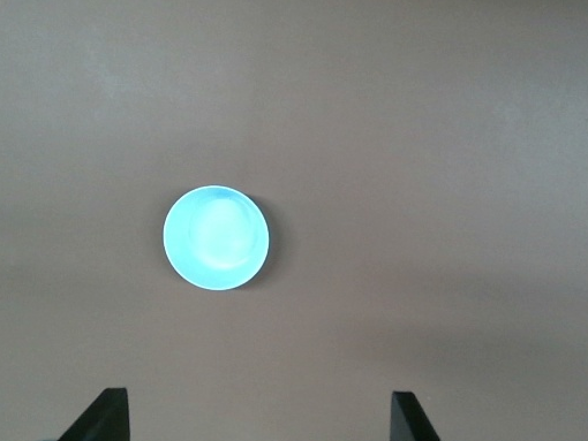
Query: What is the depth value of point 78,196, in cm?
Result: 54.4 cm
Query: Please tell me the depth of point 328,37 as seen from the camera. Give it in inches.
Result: 20.1 in
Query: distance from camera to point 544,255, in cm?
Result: 53.2 cm
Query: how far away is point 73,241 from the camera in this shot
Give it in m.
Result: 0.552 m
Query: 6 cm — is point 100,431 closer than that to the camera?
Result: No
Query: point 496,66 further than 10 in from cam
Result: Yes
